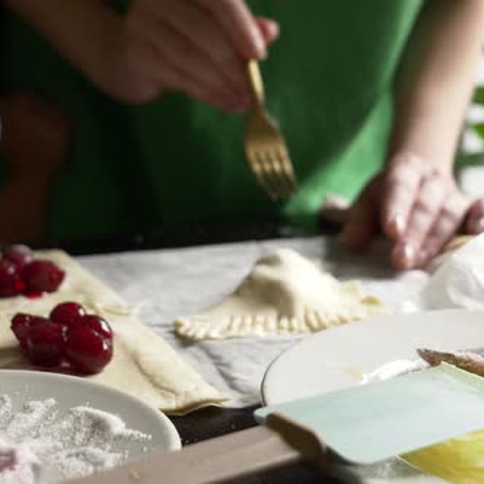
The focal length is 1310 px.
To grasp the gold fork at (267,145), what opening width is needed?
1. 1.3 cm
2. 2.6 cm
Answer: 2
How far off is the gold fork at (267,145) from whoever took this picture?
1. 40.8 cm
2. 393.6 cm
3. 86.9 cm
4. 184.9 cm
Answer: 3
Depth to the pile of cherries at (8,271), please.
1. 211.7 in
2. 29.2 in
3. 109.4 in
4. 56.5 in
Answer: 2
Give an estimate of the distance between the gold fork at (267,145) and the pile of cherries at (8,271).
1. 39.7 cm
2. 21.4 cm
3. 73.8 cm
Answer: 2
